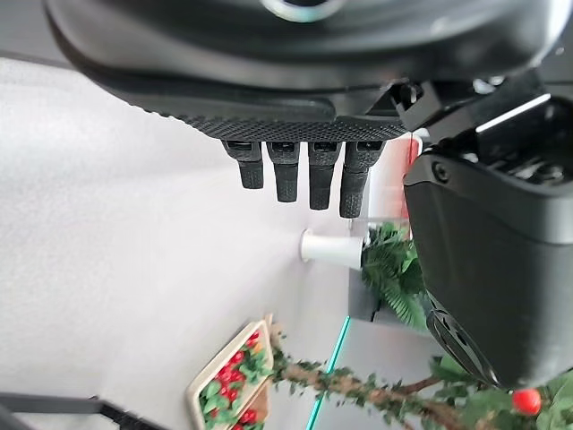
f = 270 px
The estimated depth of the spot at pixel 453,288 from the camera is 0.08 meters.
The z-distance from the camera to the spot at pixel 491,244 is 0.06 meters.
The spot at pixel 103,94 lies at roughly 0.66 meters from the camera.
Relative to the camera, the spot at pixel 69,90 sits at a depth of 0.60 meters.
